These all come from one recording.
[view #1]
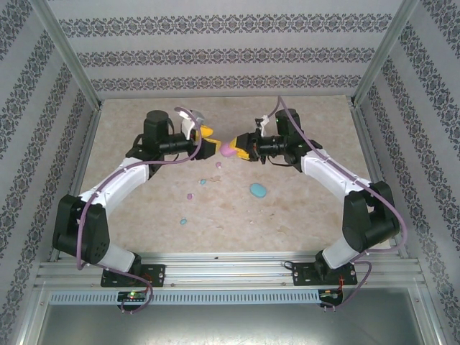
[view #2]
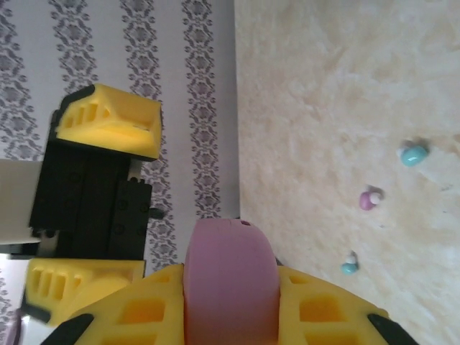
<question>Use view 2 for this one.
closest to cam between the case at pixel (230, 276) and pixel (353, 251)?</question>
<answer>the case at pixel (230, 276)</answer>
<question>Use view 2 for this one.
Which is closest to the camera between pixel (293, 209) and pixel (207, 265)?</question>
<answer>pixel (207, 265)</answer>
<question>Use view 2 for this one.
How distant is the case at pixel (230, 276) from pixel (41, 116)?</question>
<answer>68.7 centimetres</answer>
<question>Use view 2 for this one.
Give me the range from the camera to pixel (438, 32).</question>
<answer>22.7 centimetres</answer>
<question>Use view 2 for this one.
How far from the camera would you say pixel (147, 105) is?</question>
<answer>14.1 centimetres</answer>
